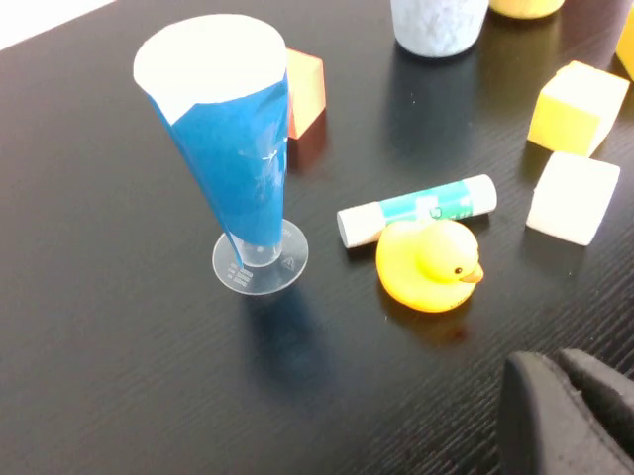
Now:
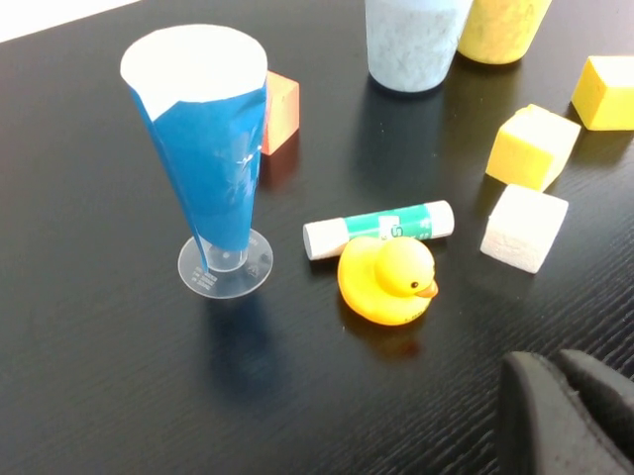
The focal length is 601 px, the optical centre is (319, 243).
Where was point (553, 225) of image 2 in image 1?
[604, 194]
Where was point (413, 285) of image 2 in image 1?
[457, 271]
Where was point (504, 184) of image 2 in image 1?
[549, 151]
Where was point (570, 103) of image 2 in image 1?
[614, 55]
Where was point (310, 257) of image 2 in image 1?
[346, 246]
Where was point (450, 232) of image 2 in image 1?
[492, 207]
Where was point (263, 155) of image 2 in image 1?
[289, 142]
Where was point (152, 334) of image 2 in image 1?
[192, 336]
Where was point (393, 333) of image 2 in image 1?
[438, 321]
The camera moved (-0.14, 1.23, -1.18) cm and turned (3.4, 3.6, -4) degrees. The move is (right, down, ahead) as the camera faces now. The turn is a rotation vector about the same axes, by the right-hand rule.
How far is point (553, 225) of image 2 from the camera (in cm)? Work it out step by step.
Same point in image 1: (604, 194)
Lens distortion: small
Corrected for the turn = (604, 194) rotated by (-3.4, -3.6, 4) degrees = (560, 249)
Shift in y = 249 - 225 = 24 px
Pixels from centre = 249 - 243 = 6 px
Depth = (focal length * move down - pixels from centre * move ahead) / shift = (601 * 1.23 - 6 * (-1.18)) / 24 = (739.23 - (-7.08)) / 24 = 746.31 / 24 = 31.1 cm
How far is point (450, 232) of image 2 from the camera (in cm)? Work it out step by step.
Same point in image 1: (492, 207)
Lens distortion: small
Corrected for the turn = (492, 207) rotated by (-3.4, -3.6, 4) degrees = (452, 254)
Shift in y = 254 - 232 = 22 px
Pixels from centre = 254 - 243 = 11 px
Depth = (focal length * move down - pixels from centre * move ahead) / shift = (601 * 1.23 - 11 * (-1.18)) / 22 = (739.23 - (-12.98)) / 22 = 752.21 / 22 = 34.2 cm
